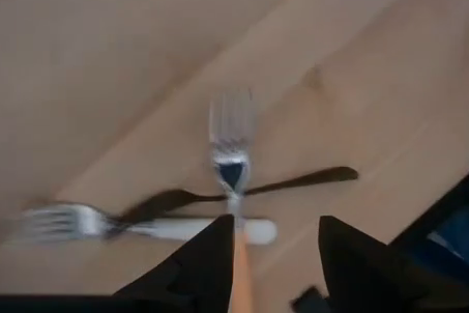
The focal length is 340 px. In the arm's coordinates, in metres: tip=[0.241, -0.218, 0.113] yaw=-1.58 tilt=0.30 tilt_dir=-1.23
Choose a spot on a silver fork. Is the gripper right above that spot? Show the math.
Silver fork: at (87, 223)
Spot straight below the gripper: (213, 158)
Offset right in the picture ≈ -0.085 m
Offset up in the picture ≈ -0.040 m
Picture right, in the arm's axes = (cos(yaw), sin(yaw)) = (cos(-1.58), sin(-1.58)) = (-0.009, -1.000)
Picture up, in the arm's axes = (-sin(yaw), cos(yaw)) = (1.000, -0.009)
Move = offset right · picture right + offset up · picture up = -0.085 · (-0.009, -1.000) + (-0.040) · (1.000, -0.009) = (-0.039, 0.085) m
Target = tip + move = (0.241, -0.218) + (-0.039, 0.085) = (0.202, -0.133) m
Length of the move = √((-0.039)² + 0.085²) = 0.094 m
Lined up (within 0.02 m)? 0.094 ≥ 0.02, so no
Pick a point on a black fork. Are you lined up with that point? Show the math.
Black fork: at (333, 175)
Spot straight below the gripper: (213, 158)
Offset right in the picture ≈ 0.090 m
Offset up in the picture ≈ -0.018 m
Picture right, in the arm's axes = (cos(yaw), sin(yaw)) = (cos(-1.58), sin(-1.58)) = (-0.009, -1.000)
Picture up, in the arm's axes = (-sin(yaw), cos(yaw)) = (1.000, -0.009)
Move = offset right · picture right + offset up · picture up = 0.090 · (-0.009, -1.000) + (-0.018) · (1.000, -0.009) = (-0.019, -0.090) m
Target = tip + move = (0.241, -0.218) + (-0.019, -0.090) = (0.222, -0.308) m
Length of the move = √((-0.019)² + (-0.090)²) = 0.092 m
Lined up (within 0.02 m)? 0.092 ≥ 0.02, so no
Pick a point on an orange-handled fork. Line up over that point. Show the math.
Orange-handled fork: at (231, 130)
Spot straight below the gripper: (213, 158)
Offset right in the picture ≈ 0.012 m
Offset up in the picture ≈ 0.019 m
Picture right, in the arm's axes = (cos(yaw), sin(yaw)) = (cos(-1.58), sin(-1.58)) = (-0.009, -1.000)
Picture up, in the arm's axes = (-sin(yaw), cos(yaw)) = (1.000, -0.009)
Move = offset right · picture right + offset up · picture up = 0.012 · (-0.009, -1.000) + 0.019 · (1.000, -0.009) = (0.019, -0.012) m
Target = tip + move = (0.241, -0.218) + (0.019, -0.012) = (0.260, -0.230) m
Length of the move = √(0.019² + (-0.012)²) = 0.022 m
Lined up before the move (within 0.02 m)? 0.022 ≥ 0.02, so no
